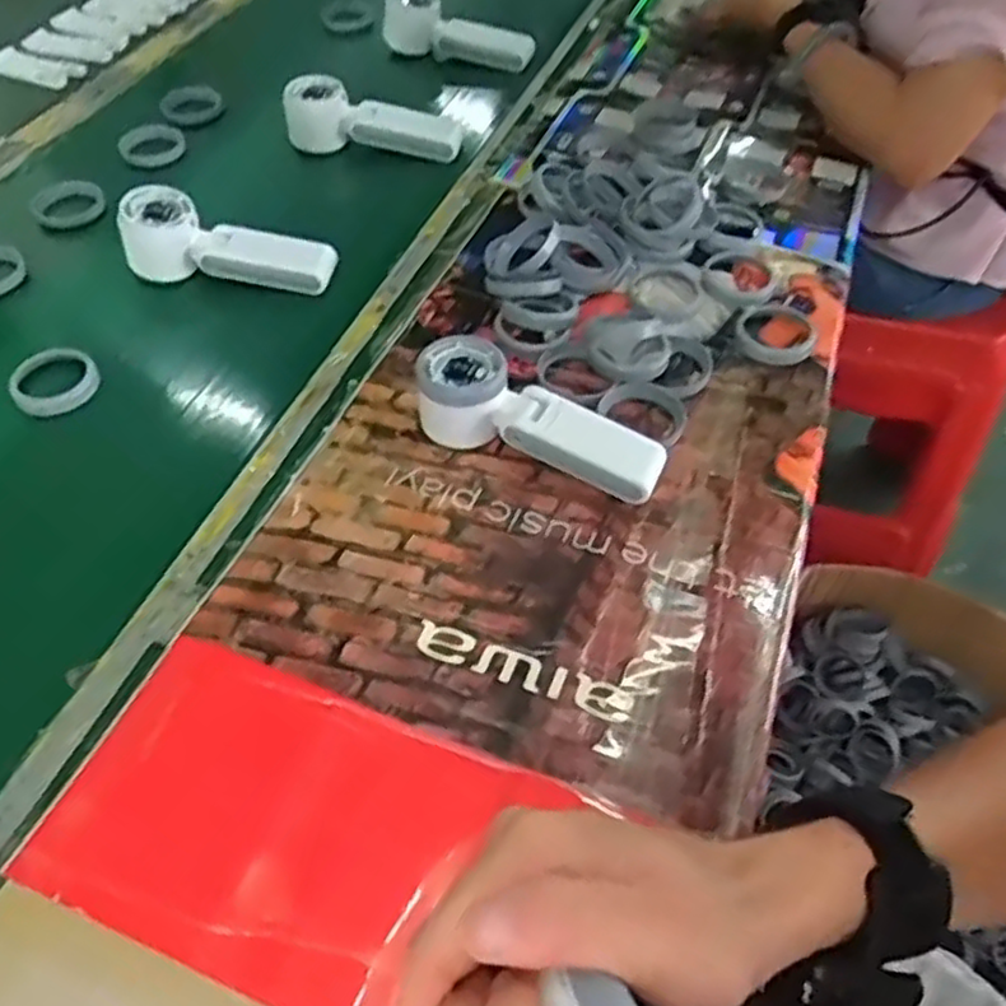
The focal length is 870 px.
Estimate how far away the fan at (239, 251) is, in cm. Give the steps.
Edge pixels: (115, 216), (324, 293)
Actual size ≈ 17.9 cm
Size in the image = √((324 − 115)² + (293 − 216)²) = 223 px
Depth = focal length × actual size ÷ size in the image = 870 × 17.9 ÷ 223 = 69.8 cm
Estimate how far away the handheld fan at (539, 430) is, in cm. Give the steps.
Edge pixels: (415, 378), (667, 455)
Actual size ≈ 17.1 cm
Size in the image = √((667 − 415)² + (455 − 378)²) = 264 px
Depth = focal length × actual size ÷ size in the image = 870 × 17.1 ÷ 264 = 56.4 cm
